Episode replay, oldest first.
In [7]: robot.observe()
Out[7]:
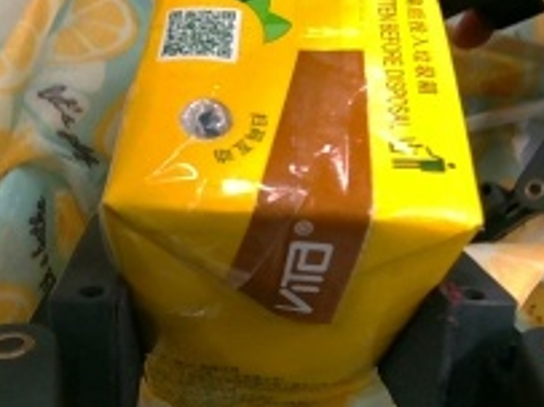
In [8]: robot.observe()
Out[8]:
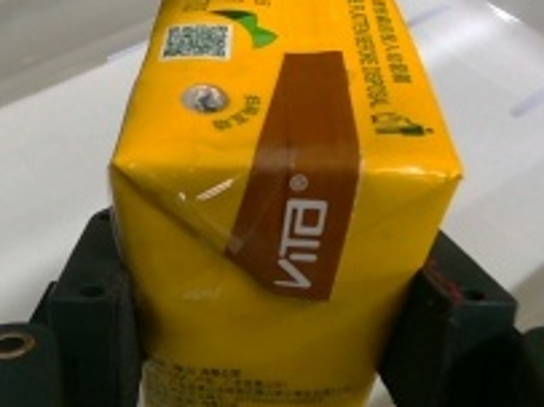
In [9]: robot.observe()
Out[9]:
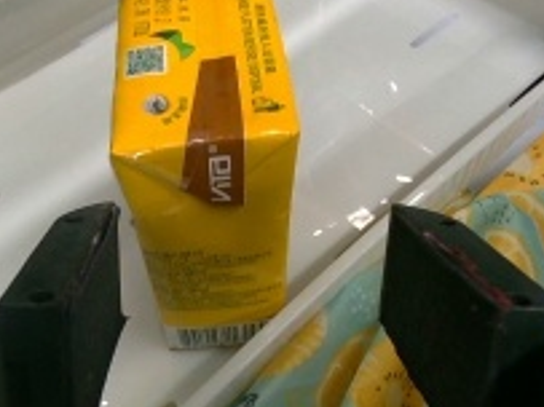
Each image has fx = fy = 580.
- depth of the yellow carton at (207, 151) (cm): 12.0
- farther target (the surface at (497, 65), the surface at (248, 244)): surface at (497, 65)
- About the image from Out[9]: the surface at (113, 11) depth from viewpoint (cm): 30.1
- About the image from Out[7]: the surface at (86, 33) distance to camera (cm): 13.8
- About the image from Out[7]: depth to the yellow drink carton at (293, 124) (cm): 7.0
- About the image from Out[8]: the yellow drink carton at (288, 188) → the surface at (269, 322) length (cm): 2.2
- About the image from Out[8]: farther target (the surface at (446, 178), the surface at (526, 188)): surface at (526, 188)
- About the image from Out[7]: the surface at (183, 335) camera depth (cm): 8.4
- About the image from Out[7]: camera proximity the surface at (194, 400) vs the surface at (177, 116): surface at (177, 116)
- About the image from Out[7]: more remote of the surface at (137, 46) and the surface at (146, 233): surface at (137, 46)
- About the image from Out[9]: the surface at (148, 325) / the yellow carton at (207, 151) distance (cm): 11.1
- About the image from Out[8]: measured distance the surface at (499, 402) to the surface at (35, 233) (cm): 15.3
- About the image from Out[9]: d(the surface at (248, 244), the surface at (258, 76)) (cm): 4.3
